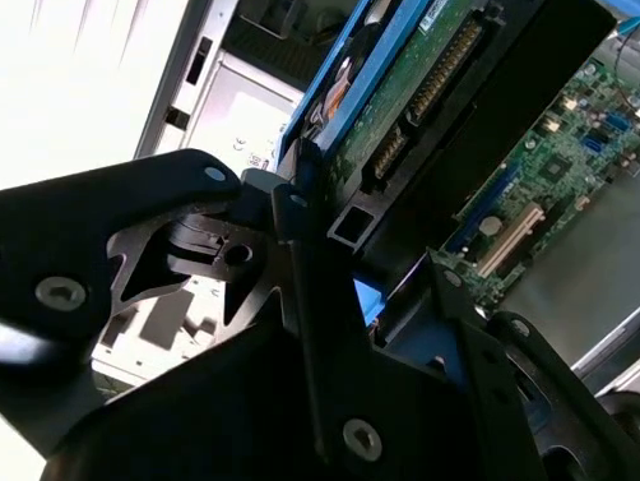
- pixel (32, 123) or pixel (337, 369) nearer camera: Pixel (337, 369)
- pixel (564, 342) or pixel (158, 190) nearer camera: Pixel (158, 190)
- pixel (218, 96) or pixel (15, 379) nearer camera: Pixel (15, 379)
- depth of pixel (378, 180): 12 cm
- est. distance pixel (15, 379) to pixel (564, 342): 43 cm
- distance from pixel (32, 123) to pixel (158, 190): 46 cm
